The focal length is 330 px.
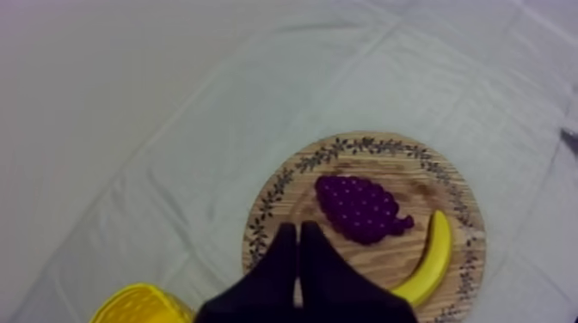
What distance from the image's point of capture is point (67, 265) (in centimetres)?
50.3

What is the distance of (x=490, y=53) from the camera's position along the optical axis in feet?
1.59

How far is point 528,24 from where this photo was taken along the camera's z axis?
1.614 ft

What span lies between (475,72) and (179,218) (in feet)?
1.76

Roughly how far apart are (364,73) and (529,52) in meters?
0.33

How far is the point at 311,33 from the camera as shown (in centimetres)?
57.5

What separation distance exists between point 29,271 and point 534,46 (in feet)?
3.52

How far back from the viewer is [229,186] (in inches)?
19.46

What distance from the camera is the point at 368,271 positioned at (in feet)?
1.33

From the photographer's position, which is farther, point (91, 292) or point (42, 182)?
point (91, 292)

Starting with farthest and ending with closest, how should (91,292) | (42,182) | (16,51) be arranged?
(91,292)
(42,182)
(16,51)

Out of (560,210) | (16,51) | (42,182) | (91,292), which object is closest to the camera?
(16,51)

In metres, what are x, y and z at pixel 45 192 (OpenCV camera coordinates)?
(-0.412, 0.049, 0.450)

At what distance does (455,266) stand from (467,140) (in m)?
0.19

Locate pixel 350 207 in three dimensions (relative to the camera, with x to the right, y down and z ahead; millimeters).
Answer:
(74, 53, 395)

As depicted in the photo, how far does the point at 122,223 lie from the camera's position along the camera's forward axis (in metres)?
0.51

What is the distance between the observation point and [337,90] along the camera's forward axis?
517mm

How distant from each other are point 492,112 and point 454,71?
3.68 inches

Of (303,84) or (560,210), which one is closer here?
(560,210)

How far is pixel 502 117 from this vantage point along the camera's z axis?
0.44m

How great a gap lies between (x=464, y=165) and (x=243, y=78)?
1.273ft

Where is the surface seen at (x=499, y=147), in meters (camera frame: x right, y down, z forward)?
(0.314, -0.025, 0.425)

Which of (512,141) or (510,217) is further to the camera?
(512,141)
